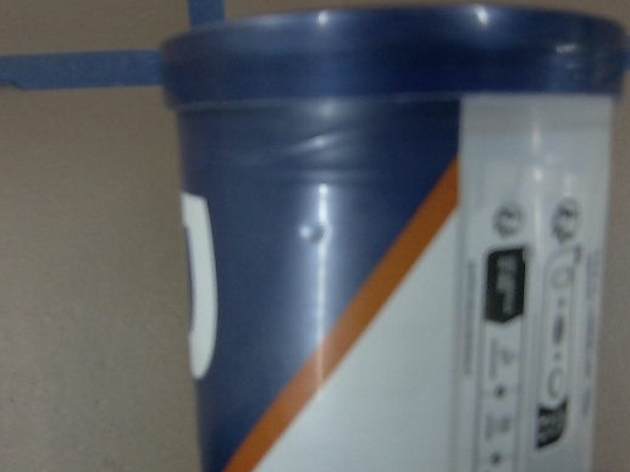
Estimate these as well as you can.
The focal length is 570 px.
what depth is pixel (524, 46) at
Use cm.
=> 8.9 cm from the camera.
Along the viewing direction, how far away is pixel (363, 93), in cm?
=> It's roughly 8.7 cm from the lens.
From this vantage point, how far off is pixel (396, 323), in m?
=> Somewhere near 0.094 m.
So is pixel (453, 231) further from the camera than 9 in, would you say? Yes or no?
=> No.
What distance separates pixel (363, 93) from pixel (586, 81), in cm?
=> Around 4.1 cm.
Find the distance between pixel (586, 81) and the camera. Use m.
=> Somewhere near 0.096 m.
